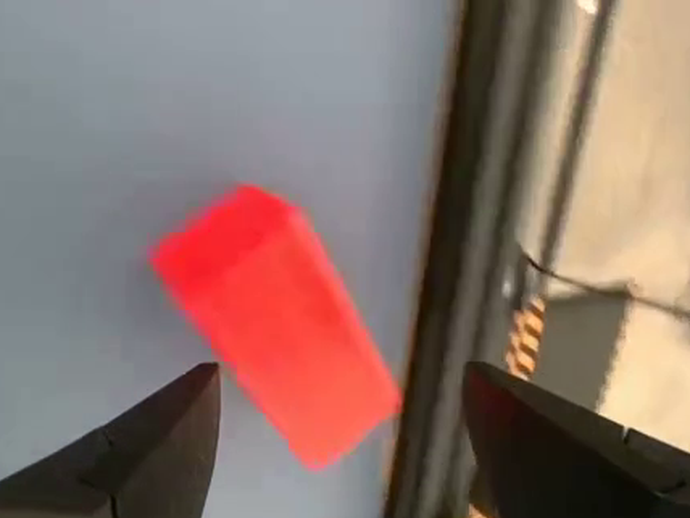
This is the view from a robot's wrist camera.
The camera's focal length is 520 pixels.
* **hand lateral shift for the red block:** 13 millimetres left
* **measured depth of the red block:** 102 millimetres
